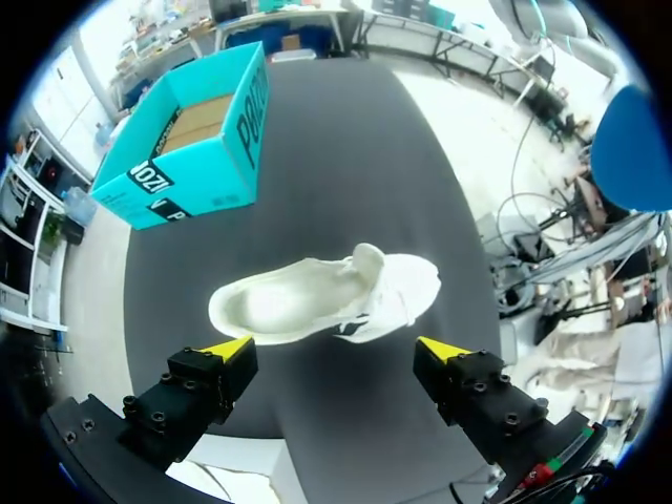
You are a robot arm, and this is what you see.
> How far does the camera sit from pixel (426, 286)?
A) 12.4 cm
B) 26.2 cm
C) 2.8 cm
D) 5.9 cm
B) 26.2 cm
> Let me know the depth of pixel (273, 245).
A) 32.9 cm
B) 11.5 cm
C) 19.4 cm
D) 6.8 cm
A) 32.9 cm
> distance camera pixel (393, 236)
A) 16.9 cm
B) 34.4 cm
B) 34.4 cm
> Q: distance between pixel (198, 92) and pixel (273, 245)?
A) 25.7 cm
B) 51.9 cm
B) 51.9 cm
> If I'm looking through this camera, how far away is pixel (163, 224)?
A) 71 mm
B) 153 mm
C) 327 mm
C) 327 mm
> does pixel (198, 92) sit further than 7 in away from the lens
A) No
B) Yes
B) Yes
